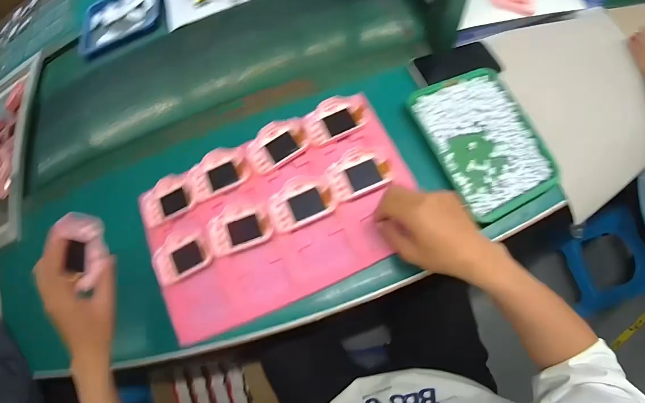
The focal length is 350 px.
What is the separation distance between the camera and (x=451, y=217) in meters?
0.355

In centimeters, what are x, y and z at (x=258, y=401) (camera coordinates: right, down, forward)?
(-20.2, 62.2, 94.9)

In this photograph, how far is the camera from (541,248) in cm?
112.8

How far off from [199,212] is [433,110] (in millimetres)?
358

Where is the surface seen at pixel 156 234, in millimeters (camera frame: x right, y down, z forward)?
(-235, 51, 459)

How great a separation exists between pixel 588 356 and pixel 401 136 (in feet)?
1.277

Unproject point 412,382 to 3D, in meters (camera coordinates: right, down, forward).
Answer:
(0.139, 0.294, 0.498)

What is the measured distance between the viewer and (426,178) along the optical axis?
459 mm

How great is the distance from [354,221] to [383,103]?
0.185m

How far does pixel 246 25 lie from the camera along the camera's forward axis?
0.644 m

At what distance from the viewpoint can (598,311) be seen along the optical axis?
0.916 m

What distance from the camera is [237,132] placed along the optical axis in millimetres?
504

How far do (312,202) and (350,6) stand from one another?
1.372 ft

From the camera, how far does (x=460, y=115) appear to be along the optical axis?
47.9 cm

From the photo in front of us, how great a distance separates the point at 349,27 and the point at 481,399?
0.689m

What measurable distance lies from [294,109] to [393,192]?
0.215 metres

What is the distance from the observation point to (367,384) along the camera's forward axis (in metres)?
0.518

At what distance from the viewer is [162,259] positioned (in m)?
0.442
